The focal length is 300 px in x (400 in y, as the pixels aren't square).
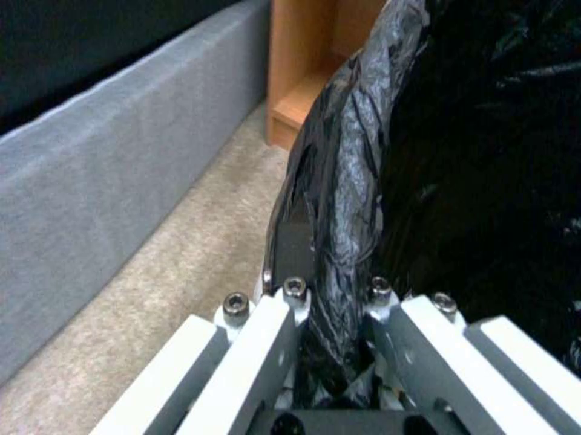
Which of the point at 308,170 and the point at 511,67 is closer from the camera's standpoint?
the point at 308,170

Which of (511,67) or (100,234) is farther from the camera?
(100,234)

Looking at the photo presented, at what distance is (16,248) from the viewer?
29.3 cm

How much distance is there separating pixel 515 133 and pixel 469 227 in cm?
5.8

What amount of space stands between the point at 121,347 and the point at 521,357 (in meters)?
0.422

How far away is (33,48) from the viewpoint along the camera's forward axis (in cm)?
29.0

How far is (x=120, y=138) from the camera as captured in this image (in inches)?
14.35

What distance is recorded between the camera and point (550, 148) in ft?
0.635

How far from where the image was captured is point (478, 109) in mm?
189

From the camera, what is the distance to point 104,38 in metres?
0.351

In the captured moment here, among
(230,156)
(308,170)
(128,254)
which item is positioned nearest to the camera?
(308,170)

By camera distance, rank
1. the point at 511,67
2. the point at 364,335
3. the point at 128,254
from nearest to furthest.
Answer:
the point at 364,335 → the point at 511,67 → the point at 128,254

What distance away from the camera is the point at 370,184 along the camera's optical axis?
0.100 metres

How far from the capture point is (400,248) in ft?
0.741

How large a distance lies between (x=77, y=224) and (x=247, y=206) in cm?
26.2

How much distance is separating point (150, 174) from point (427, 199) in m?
0.370

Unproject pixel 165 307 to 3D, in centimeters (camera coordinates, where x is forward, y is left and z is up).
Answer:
(41.4, 17.4, -9.7)

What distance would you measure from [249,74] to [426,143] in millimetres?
494

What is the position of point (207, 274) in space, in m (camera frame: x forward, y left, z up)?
(0.452, 0.126, -0.068)

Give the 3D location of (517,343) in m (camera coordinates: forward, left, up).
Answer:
(0.073, -0.057, -0.024)

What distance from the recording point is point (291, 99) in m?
0.615

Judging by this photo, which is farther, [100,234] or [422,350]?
[100,234]

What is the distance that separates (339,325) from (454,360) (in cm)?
3.3
